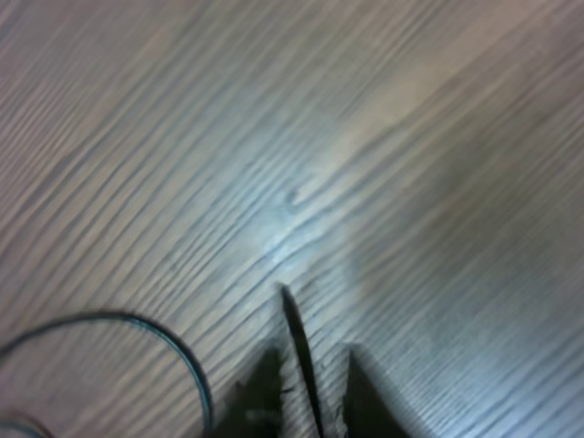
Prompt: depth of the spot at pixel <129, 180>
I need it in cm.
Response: 24.9 cm

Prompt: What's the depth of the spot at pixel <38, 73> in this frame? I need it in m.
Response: 0.256 m

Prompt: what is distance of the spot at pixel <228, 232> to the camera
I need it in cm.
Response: 24.0 cm

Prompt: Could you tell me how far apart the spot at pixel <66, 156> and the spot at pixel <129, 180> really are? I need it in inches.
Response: 1.8 in

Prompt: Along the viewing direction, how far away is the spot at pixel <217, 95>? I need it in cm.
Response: 23.6 cm

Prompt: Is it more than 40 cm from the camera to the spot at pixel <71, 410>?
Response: No

